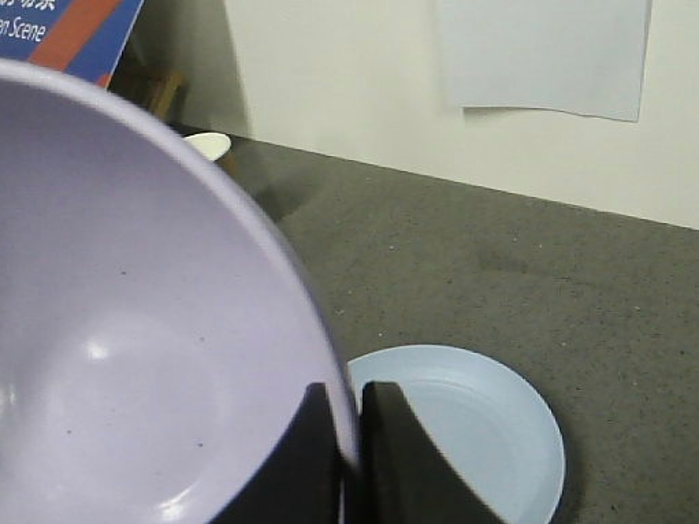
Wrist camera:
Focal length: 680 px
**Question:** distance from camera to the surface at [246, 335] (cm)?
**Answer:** 14.4 centimeters

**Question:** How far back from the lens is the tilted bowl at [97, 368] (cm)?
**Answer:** 16.0 centimeters

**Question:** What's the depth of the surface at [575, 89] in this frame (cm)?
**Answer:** 69.1 centimeters

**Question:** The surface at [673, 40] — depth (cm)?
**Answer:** 61.0 centimeters

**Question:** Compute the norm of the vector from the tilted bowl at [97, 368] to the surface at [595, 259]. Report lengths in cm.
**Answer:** 61.8 centimeters

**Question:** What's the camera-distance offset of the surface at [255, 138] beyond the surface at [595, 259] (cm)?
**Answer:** 40.2 centimeters

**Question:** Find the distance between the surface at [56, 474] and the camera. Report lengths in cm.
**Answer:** 15.9 centimeters

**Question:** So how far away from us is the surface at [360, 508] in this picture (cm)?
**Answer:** 10.1 centimeters

